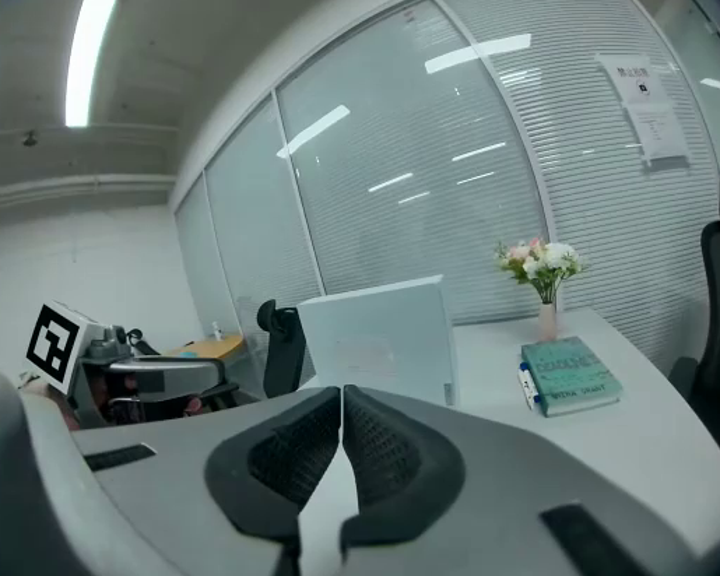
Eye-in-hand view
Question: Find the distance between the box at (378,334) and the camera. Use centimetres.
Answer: 31.1 centimetres

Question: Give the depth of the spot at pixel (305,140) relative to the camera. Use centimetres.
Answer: 106.7 centimetres

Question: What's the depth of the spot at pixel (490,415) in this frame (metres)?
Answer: 0.388 metres

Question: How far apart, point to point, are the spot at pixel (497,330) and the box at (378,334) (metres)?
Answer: 0.693 metres

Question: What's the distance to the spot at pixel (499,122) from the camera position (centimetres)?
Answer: 65.3 centimetres

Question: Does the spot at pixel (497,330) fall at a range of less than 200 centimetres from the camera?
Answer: yes

